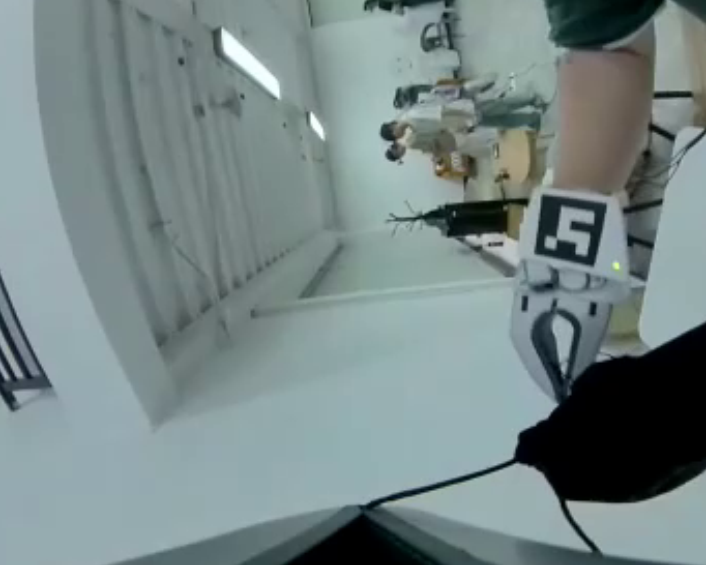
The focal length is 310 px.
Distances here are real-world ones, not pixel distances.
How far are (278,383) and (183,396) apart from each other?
1.368ft

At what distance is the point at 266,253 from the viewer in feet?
9.918

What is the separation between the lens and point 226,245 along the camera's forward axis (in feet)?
7.402

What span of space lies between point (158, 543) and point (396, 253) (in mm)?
4148

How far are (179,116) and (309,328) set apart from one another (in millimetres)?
1546

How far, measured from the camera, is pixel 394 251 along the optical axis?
4.479 meters

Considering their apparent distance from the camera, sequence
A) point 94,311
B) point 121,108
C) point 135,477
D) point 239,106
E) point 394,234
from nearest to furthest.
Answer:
point 135,477 → point 94,311 → point 121,108 → point 239,106 → point 394,234

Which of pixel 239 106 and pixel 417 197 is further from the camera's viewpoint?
pixel 417 197

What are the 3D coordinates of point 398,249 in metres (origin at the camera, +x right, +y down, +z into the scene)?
(0.661, -0.495, 4.615)

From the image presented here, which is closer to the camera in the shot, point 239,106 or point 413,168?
point 239,106

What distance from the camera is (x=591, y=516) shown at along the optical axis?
1.359 ft

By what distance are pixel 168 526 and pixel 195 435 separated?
0.348 metres

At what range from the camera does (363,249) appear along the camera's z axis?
5040 mm

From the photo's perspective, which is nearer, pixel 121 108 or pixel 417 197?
pixel 121 108

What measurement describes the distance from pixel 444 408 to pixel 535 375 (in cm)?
64.3

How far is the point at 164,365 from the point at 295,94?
4.937 m

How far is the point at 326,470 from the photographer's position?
676 mm

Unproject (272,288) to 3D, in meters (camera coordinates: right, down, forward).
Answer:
(-0.617, 0.037, 2.376)

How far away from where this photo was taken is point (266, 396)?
41.34 inches

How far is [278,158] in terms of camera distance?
371.6cm

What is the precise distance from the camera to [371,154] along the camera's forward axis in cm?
585.8

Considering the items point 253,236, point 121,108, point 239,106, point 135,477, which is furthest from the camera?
point 253,236

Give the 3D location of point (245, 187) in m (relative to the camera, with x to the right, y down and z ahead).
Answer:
(-0.935, -0.856, 2.719)
